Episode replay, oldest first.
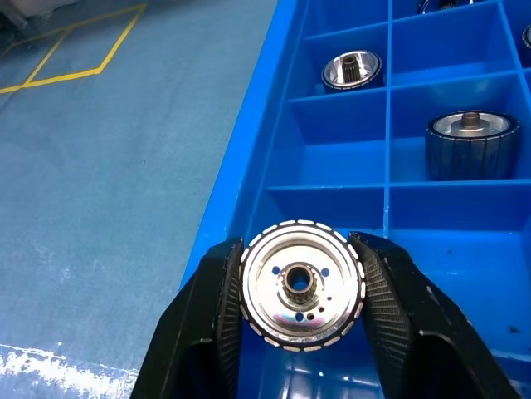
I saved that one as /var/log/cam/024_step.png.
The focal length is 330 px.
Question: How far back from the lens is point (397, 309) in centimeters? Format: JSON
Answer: {"result_cm": 6.8}

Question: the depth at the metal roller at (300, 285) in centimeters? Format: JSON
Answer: {"result_cm": 9.6}

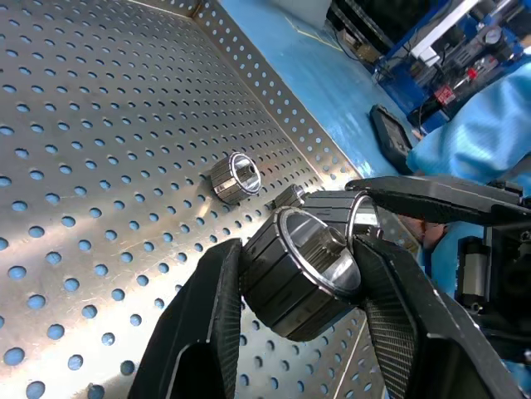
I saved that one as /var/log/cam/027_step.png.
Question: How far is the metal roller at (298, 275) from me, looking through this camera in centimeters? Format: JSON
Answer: {"result_cm": 7.9}

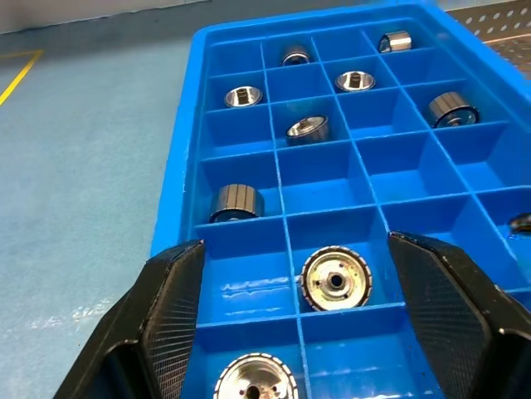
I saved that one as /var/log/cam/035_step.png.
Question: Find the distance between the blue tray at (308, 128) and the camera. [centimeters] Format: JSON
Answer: {"result_cm": 24.5}

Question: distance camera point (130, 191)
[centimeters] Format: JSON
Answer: {"result_cm": 26.7}

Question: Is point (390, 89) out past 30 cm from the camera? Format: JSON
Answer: {"result": false}

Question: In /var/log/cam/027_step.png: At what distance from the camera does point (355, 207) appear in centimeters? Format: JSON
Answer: {"result_cm": 10.6}

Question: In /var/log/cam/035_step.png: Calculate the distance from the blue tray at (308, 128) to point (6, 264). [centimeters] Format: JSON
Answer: {"result_cm": 24.3}

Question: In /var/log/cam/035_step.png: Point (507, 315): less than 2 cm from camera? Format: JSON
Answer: {"result": false}

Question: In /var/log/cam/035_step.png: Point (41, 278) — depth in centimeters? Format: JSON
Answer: {"result_cm": 22.1}

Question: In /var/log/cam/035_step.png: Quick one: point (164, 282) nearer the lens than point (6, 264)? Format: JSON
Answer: {"result": true}

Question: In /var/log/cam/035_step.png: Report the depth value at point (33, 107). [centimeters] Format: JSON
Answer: {"result_cm": 39.7}

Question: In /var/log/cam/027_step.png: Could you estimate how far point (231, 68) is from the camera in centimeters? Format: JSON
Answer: {"result_cm": 40.8}

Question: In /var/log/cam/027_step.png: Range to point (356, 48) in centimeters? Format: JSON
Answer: {"result_cm": 133.4}

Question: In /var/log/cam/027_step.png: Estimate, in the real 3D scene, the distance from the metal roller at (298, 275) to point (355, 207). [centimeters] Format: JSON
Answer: {"result_cm": 3.8}

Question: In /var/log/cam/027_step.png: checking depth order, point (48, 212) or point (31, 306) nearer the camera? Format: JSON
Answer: {"result": "point (31, 306)"}

